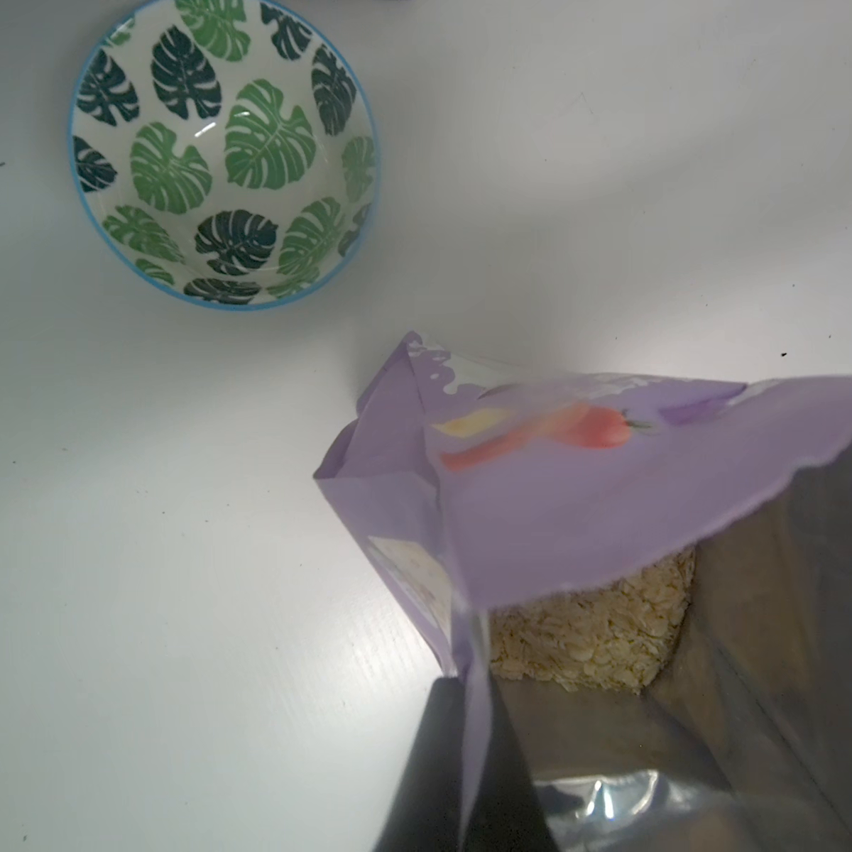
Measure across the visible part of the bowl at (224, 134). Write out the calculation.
Physical size ~ 12.2 cm
Edges: (71, 155), (377, 155)
Size in pixels = 377 - 71 = 306 px
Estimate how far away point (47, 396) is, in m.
0.240
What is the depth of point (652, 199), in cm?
28.8
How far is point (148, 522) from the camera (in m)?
0.250
